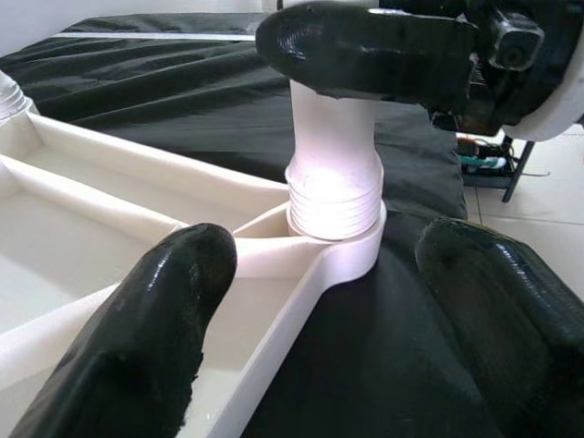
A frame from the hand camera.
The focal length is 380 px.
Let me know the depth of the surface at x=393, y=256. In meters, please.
~0.255 m.
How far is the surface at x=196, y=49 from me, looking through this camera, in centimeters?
~63.2 cm.
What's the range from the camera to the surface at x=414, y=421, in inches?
~6.9 in.
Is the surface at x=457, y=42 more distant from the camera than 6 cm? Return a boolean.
True
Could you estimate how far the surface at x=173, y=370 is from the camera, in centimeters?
~6.4 cm.
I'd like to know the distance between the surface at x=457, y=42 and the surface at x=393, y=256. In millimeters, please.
~181 mm.
